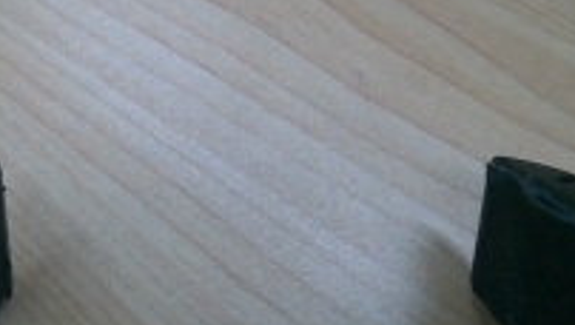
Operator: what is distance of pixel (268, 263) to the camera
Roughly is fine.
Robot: 0.11 m
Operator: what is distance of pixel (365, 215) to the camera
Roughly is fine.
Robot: 0.11 m
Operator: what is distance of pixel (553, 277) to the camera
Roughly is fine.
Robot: 0.08 m
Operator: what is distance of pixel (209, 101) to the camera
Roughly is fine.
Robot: 0.12 m
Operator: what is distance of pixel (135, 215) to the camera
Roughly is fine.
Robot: 0.11 m
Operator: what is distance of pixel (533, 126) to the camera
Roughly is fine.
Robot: 0.13 m
